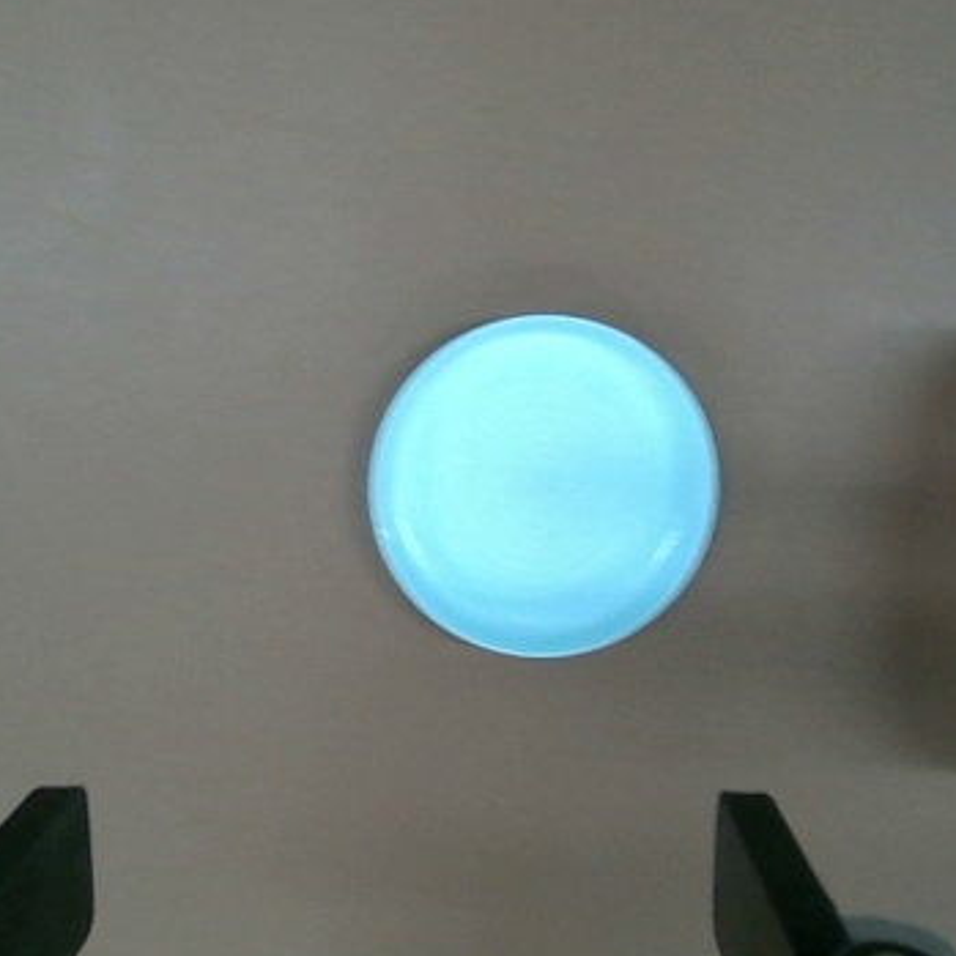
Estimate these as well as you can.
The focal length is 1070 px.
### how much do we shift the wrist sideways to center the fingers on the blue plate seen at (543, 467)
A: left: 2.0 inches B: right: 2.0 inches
B

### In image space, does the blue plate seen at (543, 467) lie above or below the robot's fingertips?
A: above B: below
A

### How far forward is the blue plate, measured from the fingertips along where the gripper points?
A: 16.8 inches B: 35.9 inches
A

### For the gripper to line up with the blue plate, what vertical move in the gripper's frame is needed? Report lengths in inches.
Up: 0.6 inches

